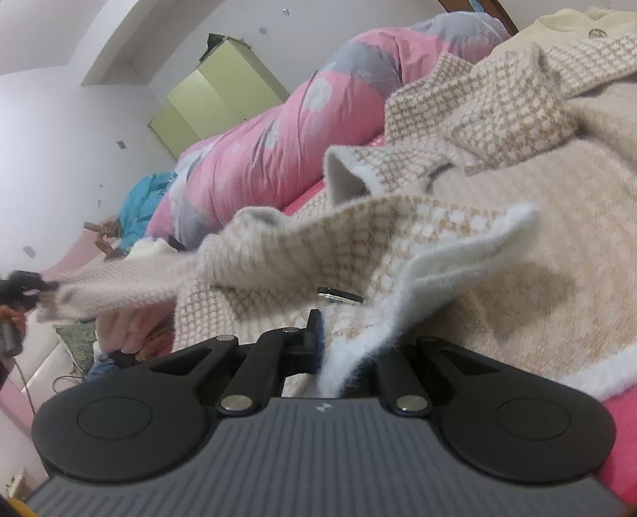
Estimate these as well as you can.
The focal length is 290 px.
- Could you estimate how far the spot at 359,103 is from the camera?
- about 65.9 cm
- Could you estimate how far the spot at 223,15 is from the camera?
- about 212.1 cm
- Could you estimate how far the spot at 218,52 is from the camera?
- about 199.6 cm
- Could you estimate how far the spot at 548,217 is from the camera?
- about 13.1 cm
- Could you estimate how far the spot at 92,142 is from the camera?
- about 174.7 cm
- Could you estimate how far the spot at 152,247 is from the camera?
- about 60.5 cm
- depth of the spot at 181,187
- about 78.3 cm
